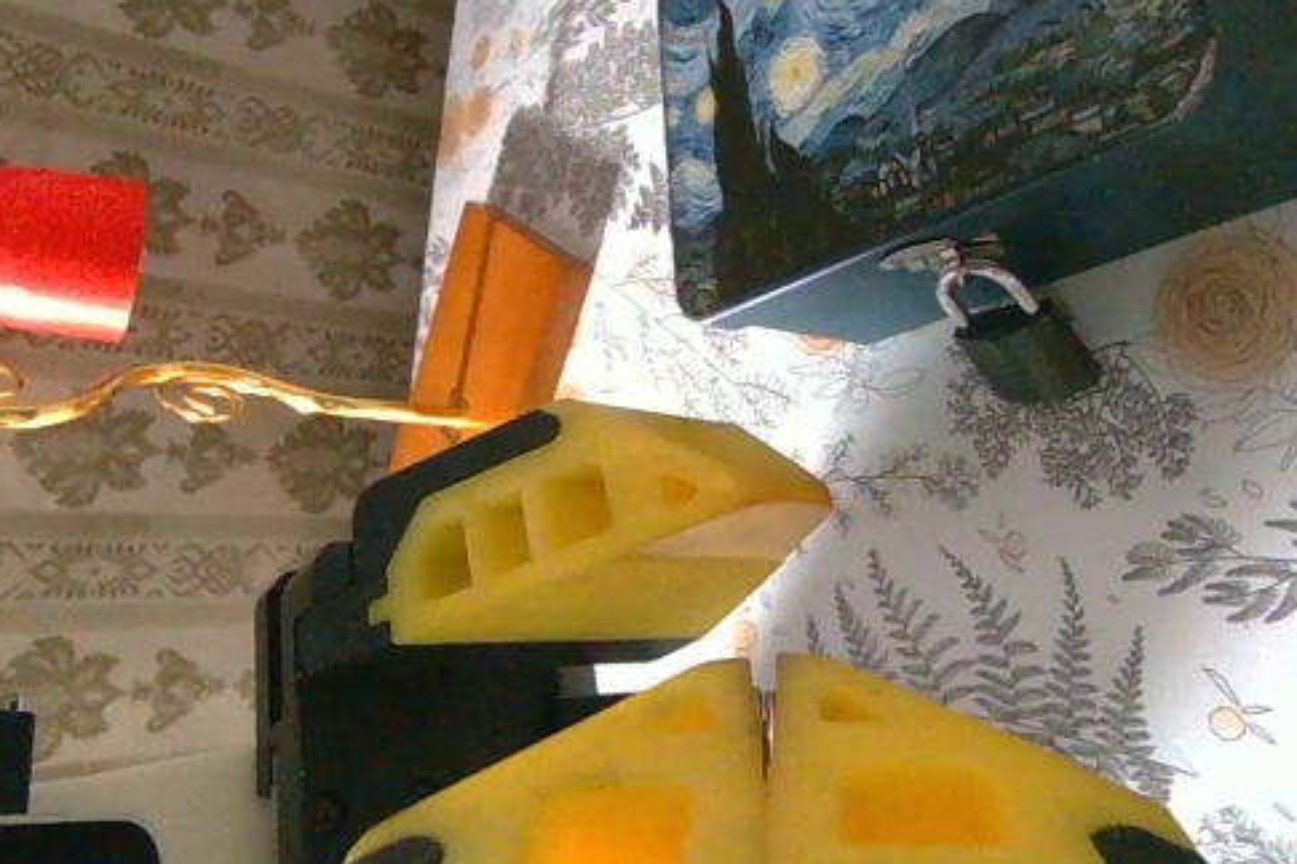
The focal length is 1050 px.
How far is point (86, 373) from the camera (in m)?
0.60
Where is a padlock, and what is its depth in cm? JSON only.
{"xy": [1025, 351], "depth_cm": 28.7}
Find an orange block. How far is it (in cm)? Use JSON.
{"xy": [514, 290], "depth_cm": 52.5}
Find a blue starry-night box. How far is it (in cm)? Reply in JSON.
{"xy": [1006, 12], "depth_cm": 24.4}
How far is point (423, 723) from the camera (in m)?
0.16
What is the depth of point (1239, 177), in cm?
24.4
